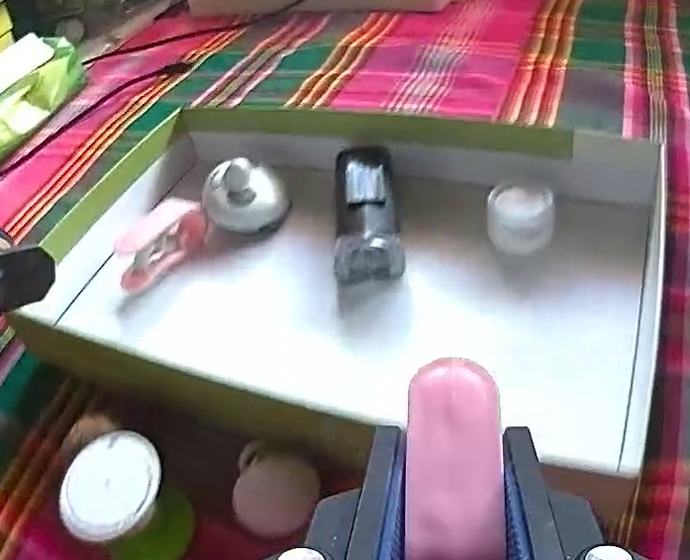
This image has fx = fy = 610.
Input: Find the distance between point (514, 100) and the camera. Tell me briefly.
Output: Point (514, 100) lies at roughly 322 mm from the camera.
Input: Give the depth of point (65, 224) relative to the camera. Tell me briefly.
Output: Point (65, 224) has a depth from the camera of 257 mm.
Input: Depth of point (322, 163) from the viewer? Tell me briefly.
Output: Relative to the camera, point (322, 163) sits at a depth of 295 mm.
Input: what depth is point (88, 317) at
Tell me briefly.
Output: Along the camera's viewing axis, point (88, 317) is 260 mm out.
